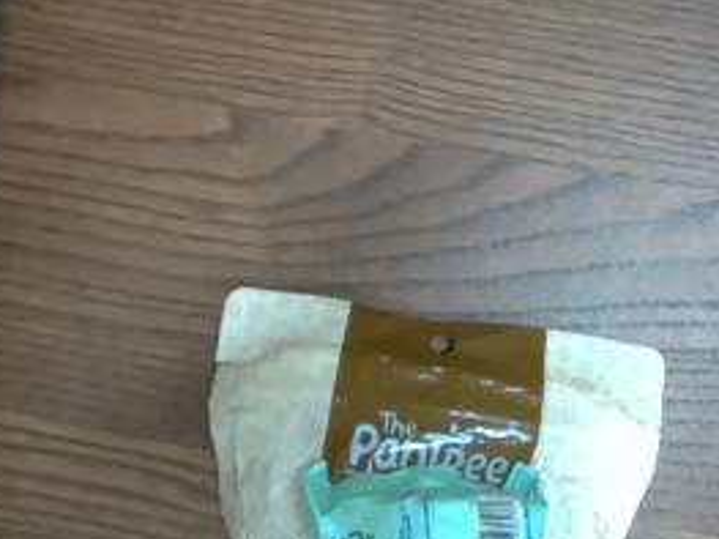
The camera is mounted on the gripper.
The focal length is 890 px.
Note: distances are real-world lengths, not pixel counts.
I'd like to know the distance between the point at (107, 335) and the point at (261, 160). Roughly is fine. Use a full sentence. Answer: The point at (107, 335) and the point at (261, 160) sit about 83 millimetres from each other.
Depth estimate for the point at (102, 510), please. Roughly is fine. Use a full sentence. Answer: The camera is separated from the point at (102, 510) by 317 millimetres.
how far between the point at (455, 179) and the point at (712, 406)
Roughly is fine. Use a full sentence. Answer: Between the point at (455, 179) and the point at (712, 406), the distance is 121 millimetres.
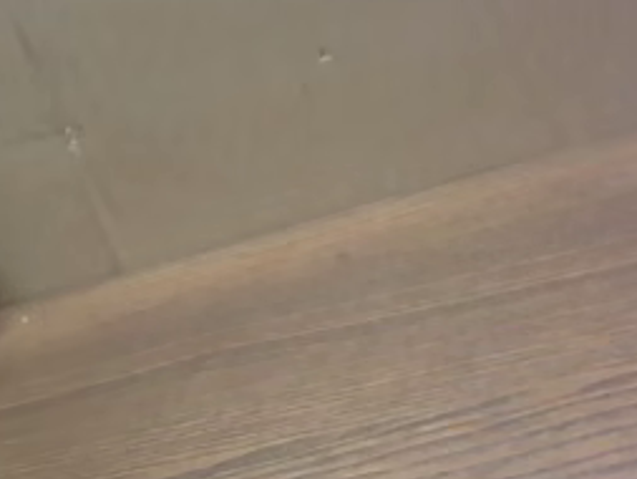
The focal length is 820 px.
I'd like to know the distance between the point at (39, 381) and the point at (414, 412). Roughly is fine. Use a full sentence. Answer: The point at (39, 381) and the point at (414, 412) sit about 258 millimetres from each other.
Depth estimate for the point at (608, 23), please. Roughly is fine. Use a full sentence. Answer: The camera is separated from the point at (608, 23) by 595 millimetres.
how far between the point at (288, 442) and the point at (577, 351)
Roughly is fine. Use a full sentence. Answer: Between the point at (288, 442) and the point at (577, 351), the distance is 142 millimetres.
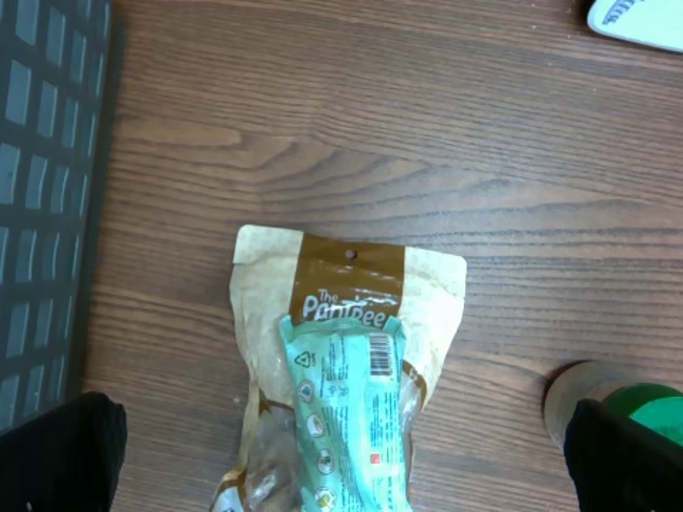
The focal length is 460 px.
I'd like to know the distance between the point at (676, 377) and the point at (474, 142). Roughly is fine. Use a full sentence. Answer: The point at (676, 377) and the point at (474, 142) sit about 210 millimetres from each other.
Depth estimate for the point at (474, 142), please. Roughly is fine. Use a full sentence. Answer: The camera is separated from the point at (474, 142) by 315 millimetres.
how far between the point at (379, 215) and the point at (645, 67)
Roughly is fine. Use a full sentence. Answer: Between the point at (379, 215) and the point at (645, 67), the distance is 209 millimetres.
